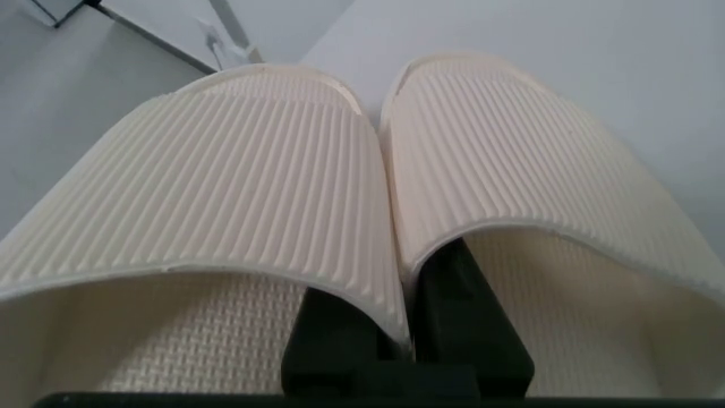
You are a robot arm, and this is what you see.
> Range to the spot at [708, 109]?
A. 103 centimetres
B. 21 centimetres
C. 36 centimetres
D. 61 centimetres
B
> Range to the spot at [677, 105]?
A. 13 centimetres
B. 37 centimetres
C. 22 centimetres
C
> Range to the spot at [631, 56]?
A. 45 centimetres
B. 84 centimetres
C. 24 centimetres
C
